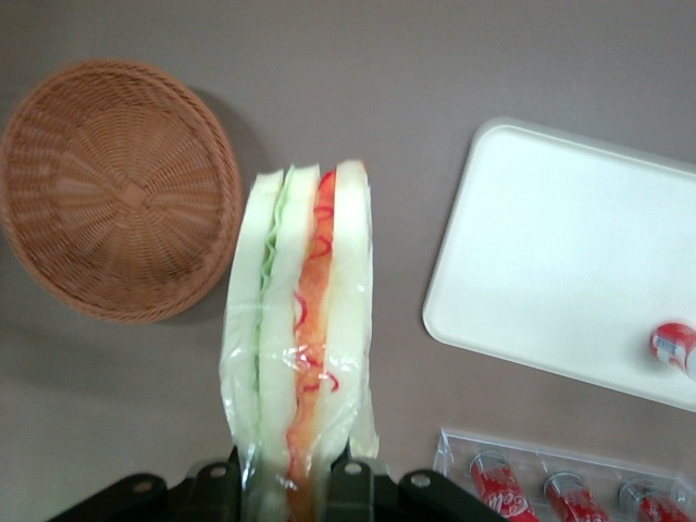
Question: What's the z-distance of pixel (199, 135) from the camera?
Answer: Approximately 48 centimeters.

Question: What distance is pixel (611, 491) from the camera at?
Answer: Approximately 54 centimeters.

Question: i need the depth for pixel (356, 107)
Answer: Approximately 49 centimeters.

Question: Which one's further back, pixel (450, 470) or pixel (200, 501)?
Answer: Pixel (450, 470).

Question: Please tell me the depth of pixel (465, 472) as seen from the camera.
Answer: Approximately 55 centimeters.

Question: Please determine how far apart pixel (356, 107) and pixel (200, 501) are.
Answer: Approximately 46 centimeters.

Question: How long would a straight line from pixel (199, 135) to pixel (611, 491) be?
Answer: Approximately 67 centimeters.

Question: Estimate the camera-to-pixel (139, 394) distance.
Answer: Approximately 57 centimeters.

